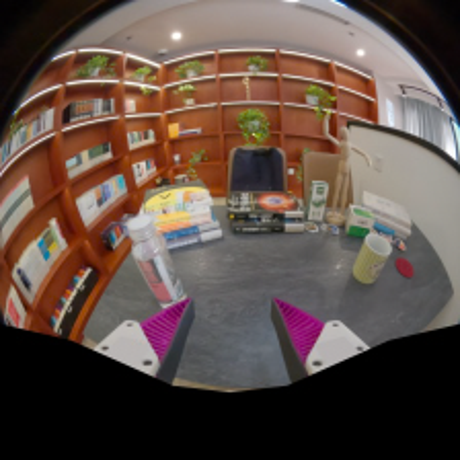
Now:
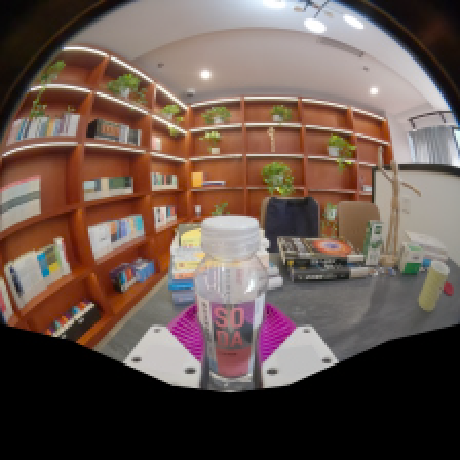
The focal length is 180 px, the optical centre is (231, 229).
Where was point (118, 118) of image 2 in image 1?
[90, 94]
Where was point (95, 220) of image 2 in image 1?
[81, 191]
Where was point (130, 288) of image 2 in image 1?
[120, 244]
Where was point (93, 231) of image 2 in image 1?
[80, 201]
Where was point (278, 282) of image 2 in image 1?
[217, 234]
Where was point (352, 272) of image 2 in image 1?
[286, 227]
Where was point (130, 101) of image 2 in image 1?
[100, 78]
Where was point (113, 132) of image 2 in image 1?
[87, 109]
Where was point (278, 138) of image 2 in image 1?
[253, 86]
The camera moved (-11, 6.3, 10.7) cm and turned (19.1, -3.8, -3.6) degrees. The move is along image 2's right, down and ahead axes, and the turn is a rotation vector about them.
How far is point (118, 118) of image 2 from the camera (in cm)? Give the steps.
In image 1: (90, 94)
Lens distortion: too large to triangulate
Estimated depth: about 124.1 cm
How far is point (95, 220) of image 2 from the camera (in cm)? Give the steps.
In image 1: (81, 191)
Lens distortion: too large to triangulate
Estimated depth: about 118.1 cm
